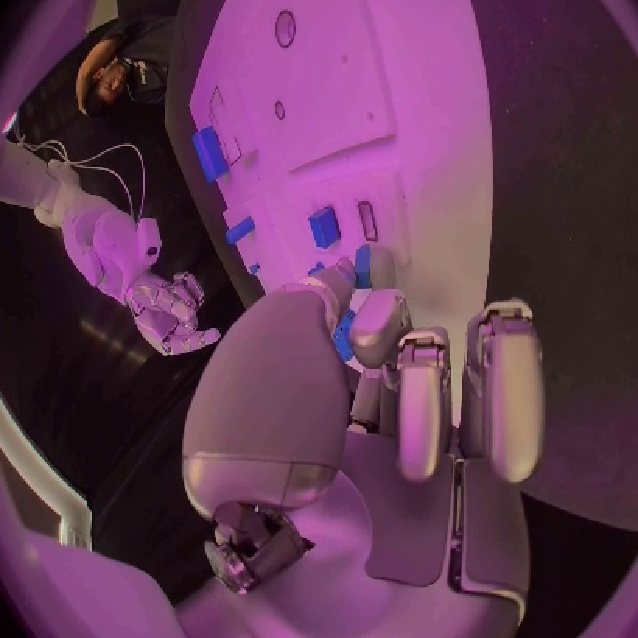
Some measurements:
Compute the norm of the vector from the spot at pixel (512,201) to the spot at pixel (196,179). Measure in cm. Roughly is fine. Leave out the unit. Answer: 57
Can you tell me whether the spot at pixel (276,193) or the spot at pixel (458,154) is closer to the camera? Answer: spot at pixel (458,154)
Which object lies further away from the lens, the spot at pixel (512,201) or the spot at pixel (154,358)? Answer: spot at pixel (154,358)
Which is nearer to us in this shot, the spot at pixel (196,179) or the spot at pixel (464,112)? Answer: spot at pixel (464,112)
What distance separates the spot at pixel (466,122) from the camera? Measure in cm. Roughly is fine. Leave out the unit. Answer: 7
